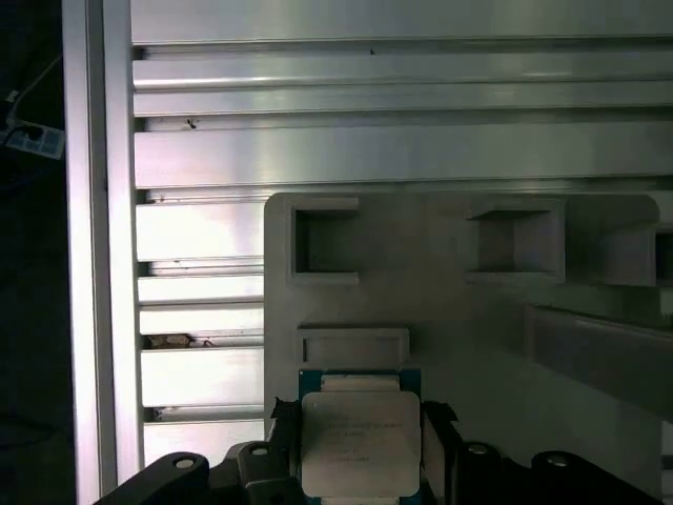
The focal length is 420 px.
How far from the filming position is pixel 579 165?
23.3 cm

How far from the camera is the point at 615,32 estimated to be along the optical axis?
0.767ft

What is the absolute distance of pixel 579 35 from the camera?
0.233 m

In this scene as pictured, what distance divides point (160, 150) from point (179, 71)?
1.80 inches

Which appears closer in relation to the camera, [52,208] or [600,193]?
[600,193]

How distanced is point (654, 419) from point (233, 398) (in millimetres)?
233

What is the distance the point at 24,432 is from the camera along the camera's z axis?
1.036 meters

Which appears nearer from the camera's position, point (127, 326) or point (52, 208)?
point (127, 326)

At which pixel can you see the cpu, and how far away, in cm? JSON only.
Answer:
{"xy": [361, 441], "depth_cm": 14.8}

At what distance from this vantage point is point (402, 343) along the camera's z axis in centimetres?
21.1

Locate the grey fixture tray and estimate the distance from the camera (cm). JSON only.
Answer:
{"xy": [441, 316], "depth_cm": 22.4}

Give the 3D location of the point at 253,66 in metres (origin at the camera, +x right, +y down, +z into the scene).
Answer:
(-0.045, -0.106, 0.230)

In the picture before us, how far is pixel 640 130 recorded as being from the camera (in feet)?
0.768

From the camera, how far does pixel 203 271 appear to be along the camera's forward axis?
229mm

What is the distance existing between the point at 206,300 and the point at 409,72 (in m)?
0.170

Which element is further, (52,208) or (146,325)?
(52,208)

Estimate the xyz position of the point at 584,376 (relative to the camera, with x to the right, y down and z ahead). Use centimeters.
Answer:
(10.8, 5.1, 17.9)

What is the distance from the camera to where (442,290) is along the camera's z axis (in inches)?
8.81

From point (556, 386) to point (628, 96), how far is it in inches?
6.65
